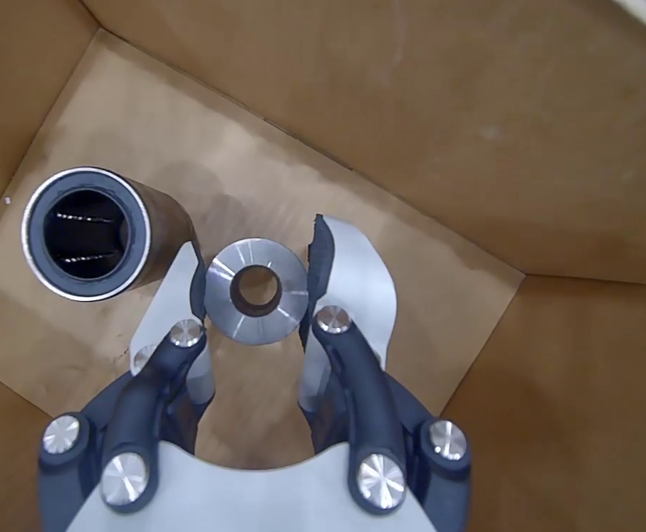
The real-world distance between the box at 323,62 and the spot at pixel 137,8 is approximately 10cm.
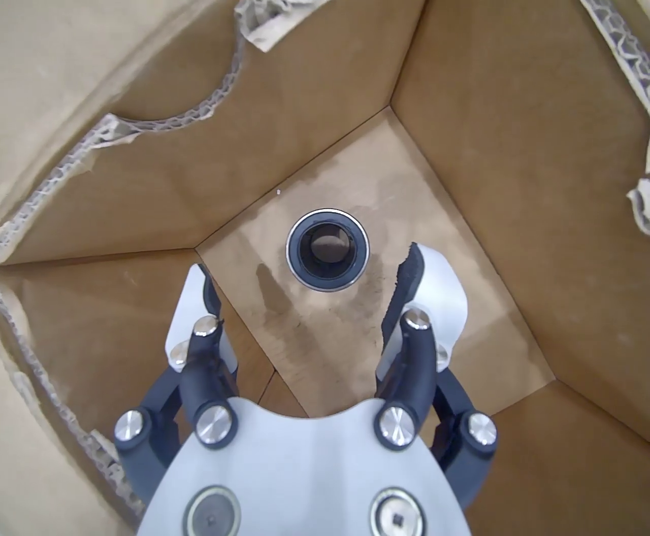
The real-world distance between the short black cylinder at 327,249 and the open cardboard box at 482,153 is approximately 11cm.
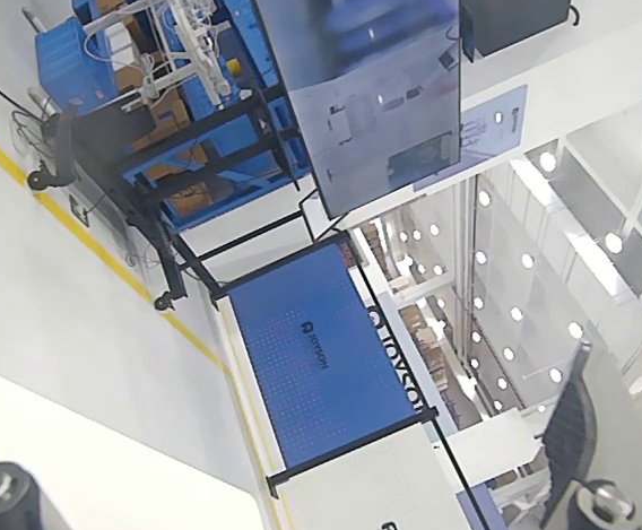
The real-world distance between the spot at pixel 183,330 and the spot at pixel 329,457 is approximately 118cm.
